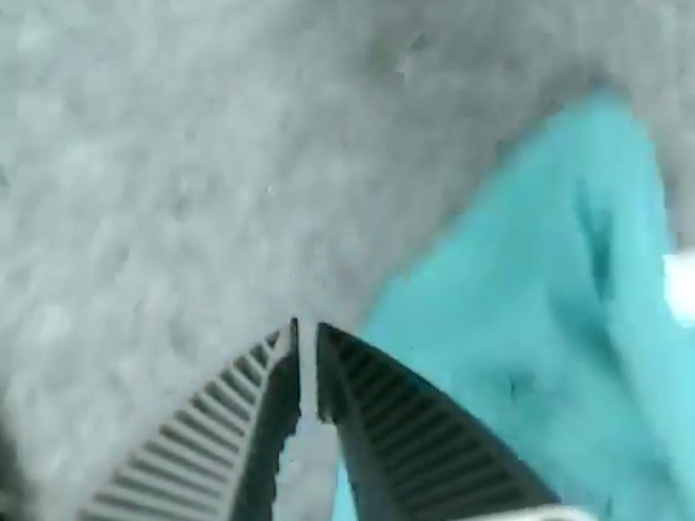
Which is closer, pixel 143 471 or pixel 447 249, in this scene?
pixel 143 471

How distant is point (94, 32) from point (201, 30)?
0.030 meters

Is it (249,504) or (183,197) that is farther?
(183,197)

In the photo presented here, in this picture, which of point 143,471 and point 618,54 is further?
point 618,54

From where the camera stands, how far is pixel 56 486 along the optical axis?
0.759 feet

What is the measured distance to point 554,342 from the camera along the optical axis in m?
0.212

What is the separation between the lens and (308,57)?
0.607 feet

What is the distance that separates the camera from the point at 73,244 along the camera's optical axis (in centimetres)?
20.7

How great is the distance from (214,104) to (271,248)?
0.047 metres

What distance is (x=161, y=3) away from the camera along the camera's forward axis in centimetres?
17.9

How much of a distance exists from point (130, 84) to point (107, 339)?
0.084m

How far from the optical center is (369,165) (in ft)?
0.642

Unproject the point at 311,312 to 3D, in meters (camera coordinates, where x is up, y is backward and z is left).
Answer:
(-0.017, -0.212, 0.012)

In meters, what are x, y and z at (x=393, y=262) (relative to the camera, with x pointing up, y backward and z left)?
(-0.001, -0.207, -0.015)

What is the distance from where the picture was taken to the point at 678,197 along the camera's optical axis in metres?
0.202

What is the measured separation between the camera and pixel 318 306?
211 mm

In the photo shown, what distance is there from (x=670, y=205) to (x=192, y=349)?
0.160 meters

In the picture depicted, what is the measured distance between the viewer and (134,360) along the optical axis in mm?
218

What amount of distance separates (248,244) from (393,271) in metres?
0.047

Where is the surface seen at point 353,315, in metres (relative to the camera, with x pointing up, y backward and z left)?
(-0.018, -0.213, -0.002)

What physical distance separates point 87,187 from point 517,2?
0.138 m
